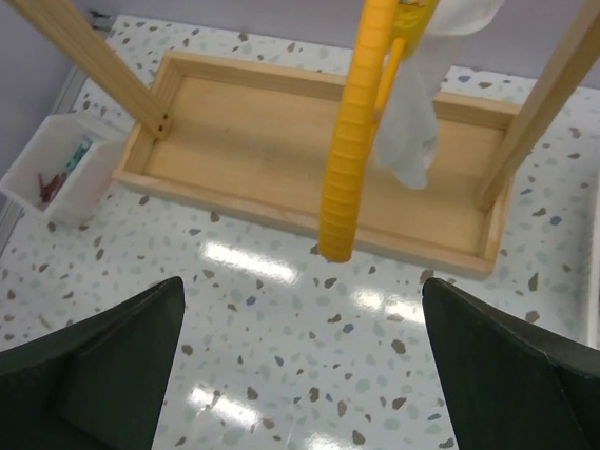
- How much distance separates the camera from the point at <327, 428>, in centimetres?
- 53.6 cm
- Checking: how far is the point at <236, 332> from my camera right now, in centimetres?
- 59.6 cm
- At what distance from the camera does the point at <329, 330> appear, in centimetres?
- 57.1 cm
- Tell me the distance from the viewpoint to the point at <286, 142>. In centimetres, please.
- 66.1 cm
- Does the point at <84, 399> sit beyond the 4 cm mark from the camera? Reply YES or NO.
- YES
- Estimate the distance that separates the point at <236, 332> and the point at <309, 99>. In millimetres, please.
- 381 mm
